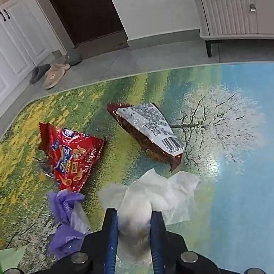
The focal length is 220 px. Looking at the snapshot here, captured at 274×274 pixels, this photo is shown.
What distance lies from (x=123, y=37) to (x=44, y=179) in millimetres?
2041

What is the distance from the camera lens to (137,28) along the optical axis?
1553 millimetres

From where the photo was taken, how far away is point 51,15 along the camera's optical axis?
210.4cm

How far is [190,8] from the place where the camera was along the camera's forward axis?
4.257ft

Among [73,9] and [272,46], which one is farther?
[73,9]

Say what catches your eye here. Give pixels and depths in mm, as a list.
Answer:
- red snack bag (72, 160): 226 mm

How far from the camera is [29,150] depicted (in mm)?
313

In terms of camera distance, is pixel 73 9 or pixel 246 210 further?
pixel 73 9

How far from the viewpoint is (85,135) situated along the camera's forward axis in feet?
0.838

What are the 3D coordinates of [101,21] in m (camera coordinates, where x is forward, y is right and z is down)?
(2.156, -0.374, -1.277)

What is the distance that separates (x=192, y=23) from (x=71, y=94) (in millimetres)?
1335

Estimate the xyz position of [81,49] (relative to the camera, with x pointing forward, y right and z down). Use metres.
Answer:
(2.231, -0.595, -0.973)

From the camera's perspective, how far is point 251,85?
244 millimetres

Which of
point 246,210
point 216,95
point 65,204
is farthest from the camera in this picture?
point 216,95

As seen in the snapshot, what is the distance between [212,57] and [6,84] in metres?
1.802

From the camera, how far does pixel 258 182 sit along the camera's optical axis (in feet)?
0.528

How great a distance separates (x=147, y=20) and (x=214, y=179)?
1.575m

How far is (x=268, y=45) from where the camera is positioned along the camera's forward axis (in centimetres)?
115.3
